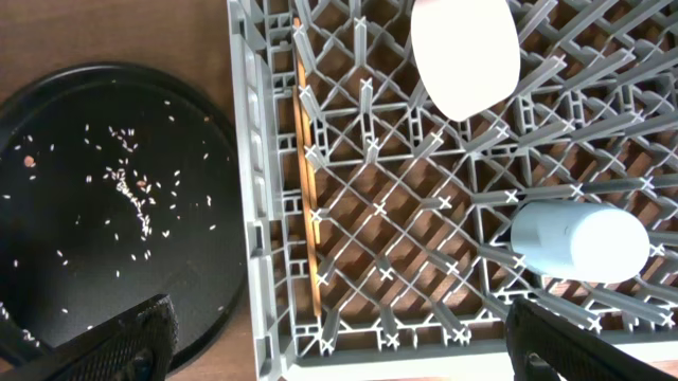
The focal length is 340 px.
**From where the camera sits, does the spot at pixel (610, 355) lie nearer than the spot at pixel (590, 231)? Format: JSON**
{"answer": true}

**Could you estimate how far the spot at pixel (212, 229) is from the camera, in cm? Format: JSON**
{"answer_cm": 38.3}

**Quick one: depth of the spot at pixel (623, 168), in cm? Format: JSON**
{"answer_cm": 34.5}

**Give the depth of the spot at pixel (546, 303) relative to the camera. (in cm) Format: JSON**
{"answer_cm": 34.1}

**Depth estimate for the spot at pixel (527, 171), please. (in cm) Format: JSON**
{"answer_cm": 35.1}

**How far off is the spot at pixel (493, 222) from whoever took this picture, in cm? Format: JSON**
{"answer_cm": 35.5}

